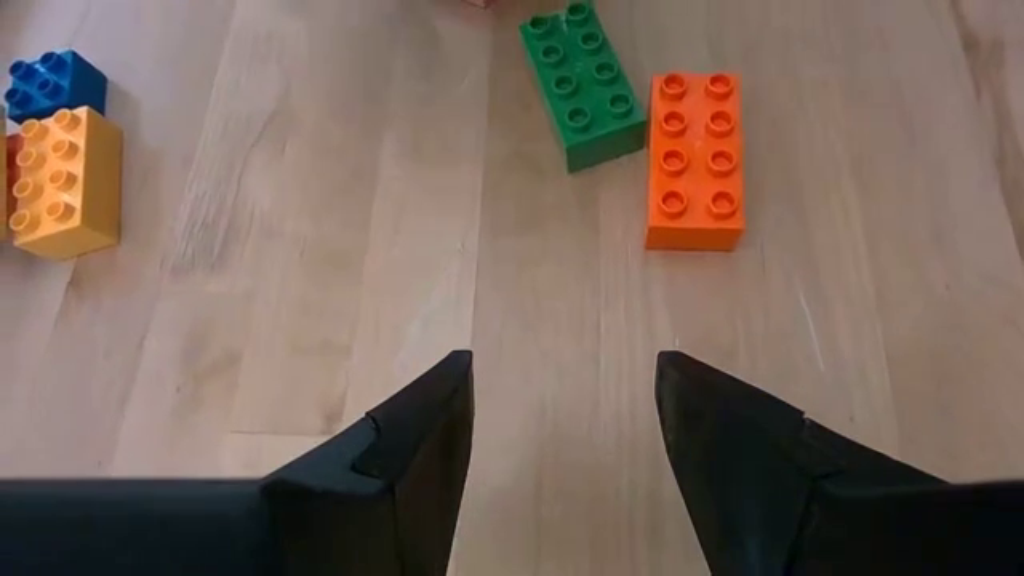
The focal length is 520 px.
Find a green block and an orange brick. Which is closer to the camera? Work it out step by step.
Green block: at (599, 119), depth ≈ 19.2 cm
Orange brick: at (66, 218), depth ≈ 21.6 cm
Comparison: 19.2 < 21.6
Closer: green block
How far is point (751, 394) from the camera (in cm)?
8.4
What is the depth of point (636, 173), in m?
0.203
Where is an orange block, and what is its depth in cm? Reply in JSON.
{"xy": [695, 189], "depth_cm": 17.7}
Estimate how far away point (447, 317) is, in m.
0.196
